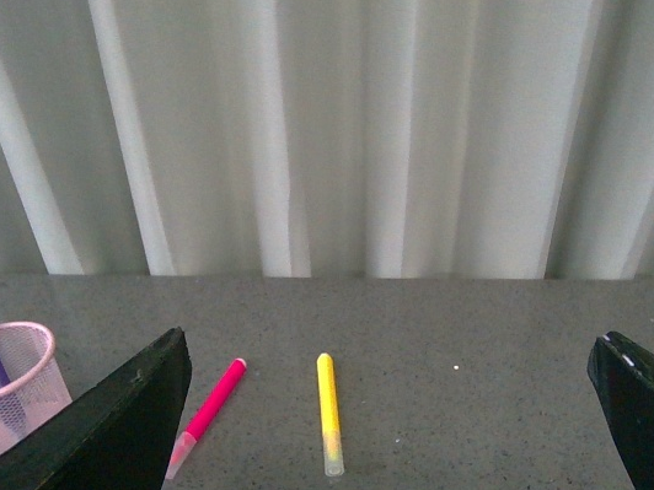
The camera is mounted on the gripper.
Aiming the tool tip at the pink pen seen at (x=207, y=413) without moving forward requires 0.130 metres to the left and 0.289 metres down.
The estimated depth of the pink pen seen at (x=207, y=413) from the camera is 0.439 metres.
